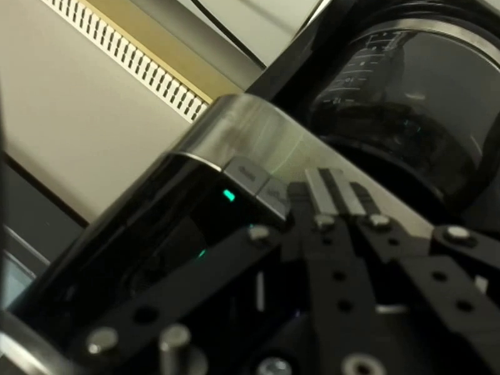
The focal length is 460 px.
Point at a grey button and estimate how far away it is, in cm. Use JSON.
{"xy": [249, 175], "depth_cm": 17.5}
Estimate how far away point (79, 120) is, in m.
0.592
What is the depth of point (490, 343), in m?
0.076
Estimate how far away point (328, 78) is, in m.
0.297
